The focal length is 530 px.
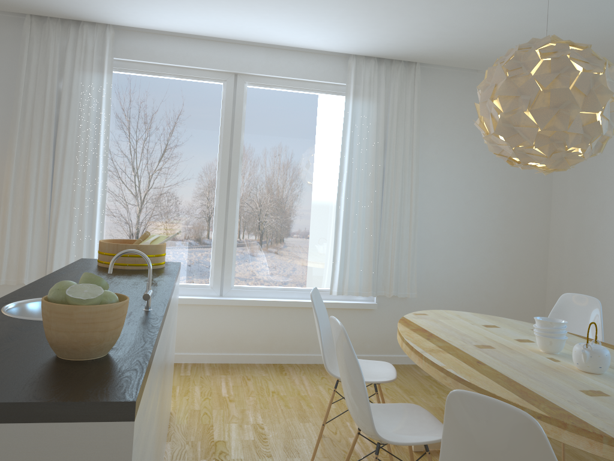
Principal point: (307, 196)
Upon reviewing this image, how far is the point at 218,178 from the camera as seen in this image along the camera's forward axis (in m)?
4.55

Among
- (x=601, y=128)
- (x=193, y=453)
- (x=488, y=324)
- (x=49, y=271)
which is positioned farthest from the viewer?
(x=49, y=271)

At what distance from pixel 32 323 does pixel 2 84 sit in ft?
10.6

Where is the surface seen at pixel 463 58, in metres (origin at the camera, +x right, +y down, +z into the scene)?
(1.33, -1.18, 4.52)

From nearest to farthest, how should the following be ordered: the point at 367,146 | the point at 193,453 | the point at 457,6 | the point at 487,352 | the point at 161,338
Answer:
the point at 161,338 → the point at 487,352 → the point at 193,453 → the point at 457,6 → the point at 367,146

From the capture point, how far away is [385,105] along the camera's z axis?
4682 millimetres

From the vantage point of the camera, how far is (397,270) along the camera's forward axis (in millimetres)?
4673

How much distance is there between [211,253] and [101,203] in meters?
0.98

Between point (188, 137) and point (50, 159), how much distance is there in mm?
1081

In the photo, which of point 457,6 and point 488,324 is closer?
point 488,324

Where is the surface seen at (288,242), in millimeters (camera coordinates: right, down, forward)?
(-161, 404, 4679)

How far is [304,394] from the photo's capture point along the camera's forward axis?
12.6 ft

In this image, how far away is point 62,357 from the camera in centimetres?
129

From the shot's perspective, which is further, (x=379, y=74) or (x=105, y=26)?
(x=379, y=74)

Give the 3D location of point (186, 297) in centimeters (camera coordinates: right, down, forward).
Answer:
(-100, 83, 440)

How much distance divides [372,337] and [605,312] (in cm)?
192

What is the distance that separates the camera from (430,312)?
11.3ft

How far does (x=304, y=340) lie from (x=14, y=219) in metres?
2.52

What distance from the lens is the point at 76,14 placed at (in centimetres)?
404

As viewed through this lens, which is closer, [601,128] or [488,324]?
[601,128]

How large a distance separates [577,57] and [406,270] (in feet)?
9.11

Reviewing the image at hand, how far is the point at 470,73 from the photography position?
4.93 metres

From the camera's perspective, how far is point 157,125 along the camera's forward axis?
4.47m
